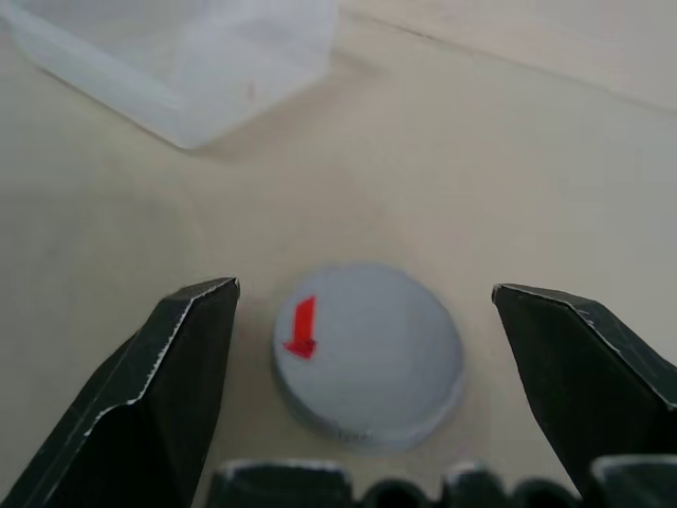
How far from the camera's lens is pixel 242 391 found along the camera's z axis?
0.10 meters

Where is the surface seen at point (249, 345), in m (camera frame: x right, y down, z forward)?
(-0.021, 0.023, 0.104)

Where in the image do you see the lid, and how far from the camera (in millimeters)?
(367, 355), 99 millimeters

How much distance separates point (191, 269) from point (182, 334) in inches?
2.07

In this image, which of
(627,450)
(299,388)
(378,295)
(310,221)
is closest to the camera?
(627,450)

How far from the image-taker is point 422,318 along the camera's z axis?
10.8cm

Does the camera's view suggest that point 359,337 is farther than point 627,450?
Yes

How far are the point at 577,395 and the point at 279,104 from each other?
0.16 metres

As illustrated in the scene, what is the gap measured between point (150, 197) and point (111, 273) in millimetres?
32

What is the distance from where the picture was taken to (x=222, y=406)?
9.2cm

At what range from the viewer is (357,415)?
89mm

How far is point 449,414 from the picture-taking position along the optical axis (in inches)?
3.88

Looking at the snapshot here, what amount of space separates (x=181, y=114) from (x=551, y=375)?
0.420 feet

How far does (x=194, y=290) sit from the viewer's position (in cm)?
8.8

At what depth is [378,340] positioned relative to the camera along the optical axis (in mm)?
102

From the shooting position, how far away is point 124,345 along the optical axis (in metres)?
0.07

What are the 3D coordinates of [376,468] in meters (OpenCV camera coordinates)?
(0.009, 0.046, 0.089)

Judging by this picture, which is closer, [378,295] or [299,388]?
[299,388]
